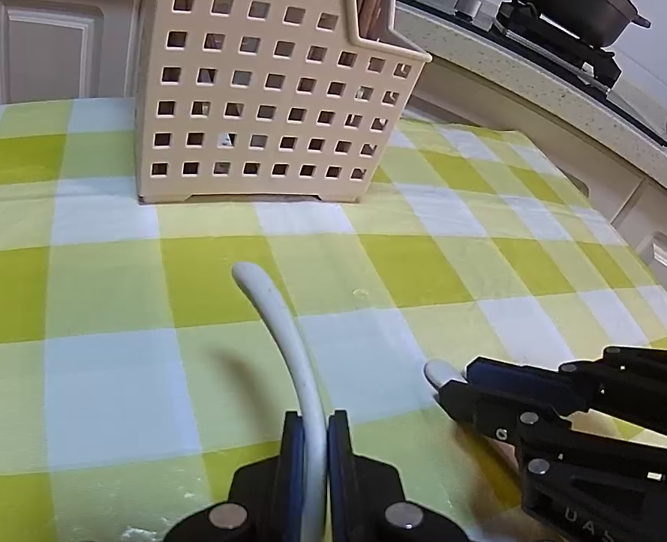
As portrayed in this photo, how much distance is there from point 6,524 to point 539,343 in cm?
28.0

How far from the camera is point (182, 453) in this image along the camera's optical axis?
14.9 cm

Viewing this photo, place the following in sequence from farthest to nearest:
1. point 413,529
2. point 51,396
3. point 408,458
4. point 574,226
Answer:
point 574,226 > point 408,458 > point 51,396 > point 413,529

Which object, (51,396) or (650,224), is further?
(650,224)

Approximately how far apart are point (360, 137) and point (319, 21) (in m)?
0.08

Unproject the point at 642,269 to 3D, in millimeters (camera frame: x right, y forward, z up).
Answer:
(326, 409, 9)

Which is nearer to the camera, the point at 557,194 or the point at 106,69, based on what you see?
the point at 557,194

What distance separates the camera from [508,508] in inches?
6.69

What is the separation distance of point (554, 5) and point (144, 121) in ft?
2.32

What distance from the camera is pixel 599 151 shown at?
524 millimetres

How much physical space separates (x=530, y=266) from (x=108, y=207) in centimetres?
28.1

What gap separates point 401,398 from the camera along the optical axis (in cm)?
19.7

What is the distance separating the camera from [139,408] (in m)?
0.16

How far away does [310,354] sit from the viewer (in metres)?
0.20

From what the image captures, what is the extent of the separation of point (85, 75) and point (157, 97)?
589 mm

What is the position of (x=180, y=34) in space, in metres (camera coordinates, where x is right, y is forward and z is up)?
(-0.066, 0.179, 0.107)

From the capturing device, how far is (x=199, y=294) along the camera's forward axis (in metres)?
0.20

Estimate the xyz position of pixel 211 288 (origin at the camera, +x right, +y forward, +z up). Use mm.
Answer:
(-57, 210, -8)

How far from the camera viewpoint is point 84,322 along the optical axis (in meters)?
0.17

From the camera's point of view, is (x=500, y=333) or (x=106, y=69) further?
(x=106, y=69)

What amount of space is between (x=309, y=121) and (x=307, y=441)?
175 millimetres

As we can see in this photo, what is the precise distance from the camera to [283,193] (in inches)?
10.61

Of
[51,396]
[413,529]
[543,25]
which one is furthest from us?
[543,25]
